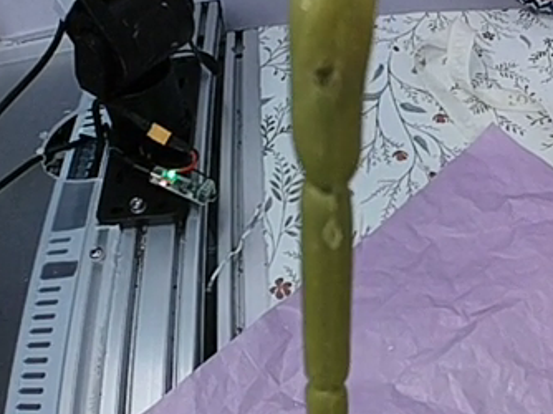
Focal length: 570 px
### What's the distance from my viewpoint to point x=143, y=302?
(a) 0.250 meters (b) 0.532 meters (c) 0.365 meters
c

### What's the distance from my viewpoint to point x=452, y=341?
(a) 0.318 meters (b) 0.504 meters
a

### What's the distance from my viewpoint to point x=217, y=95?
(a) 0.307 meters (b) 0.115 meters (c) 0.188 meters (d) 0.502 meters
d

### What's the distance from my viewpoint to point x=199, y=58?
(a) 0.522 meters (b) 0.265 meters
a

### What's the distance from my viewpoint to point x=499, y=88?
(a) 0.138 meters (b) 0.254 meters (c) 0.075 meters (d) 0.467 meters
d

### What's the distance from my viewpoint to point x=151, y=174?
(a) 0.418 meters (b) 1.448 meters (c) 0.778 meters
a

